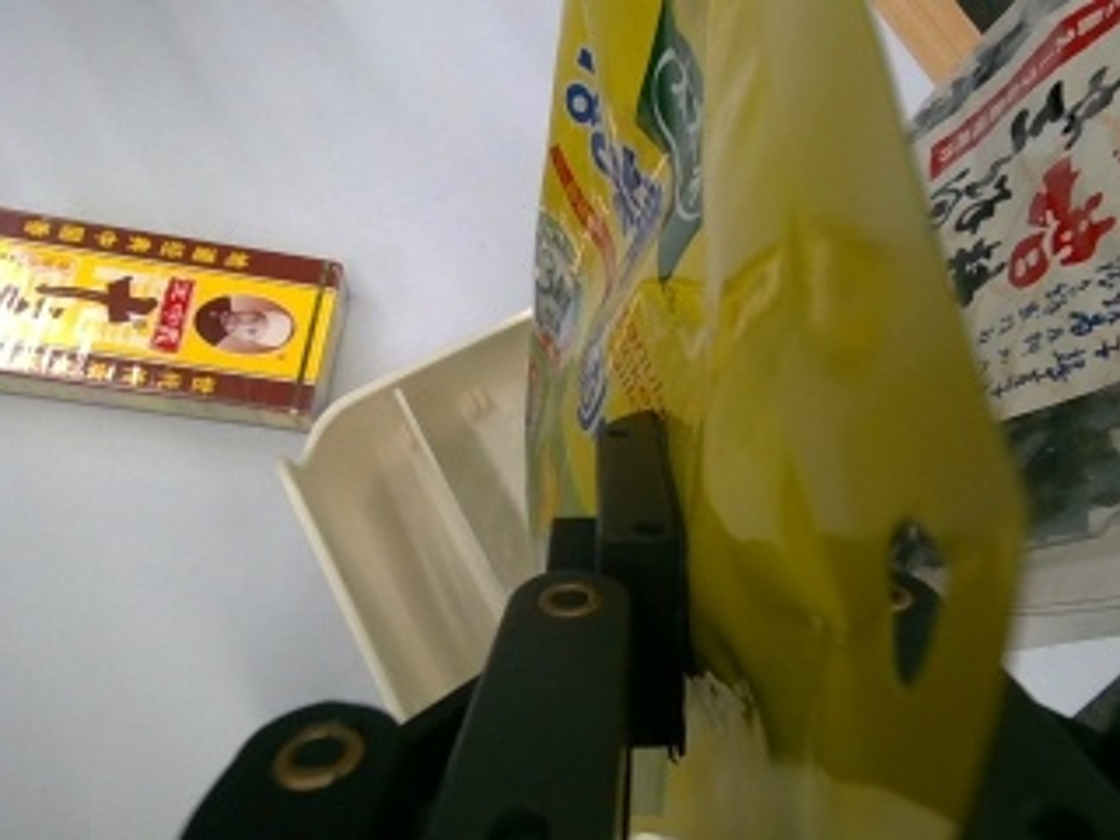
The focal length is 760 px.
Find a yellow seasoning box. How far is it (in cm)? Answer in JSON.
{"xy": [92, 313], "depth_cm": 25.4}
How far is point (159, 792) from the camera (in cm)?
23.7
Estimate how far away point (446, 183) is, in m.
0.321
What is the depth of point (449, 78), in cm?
33.6
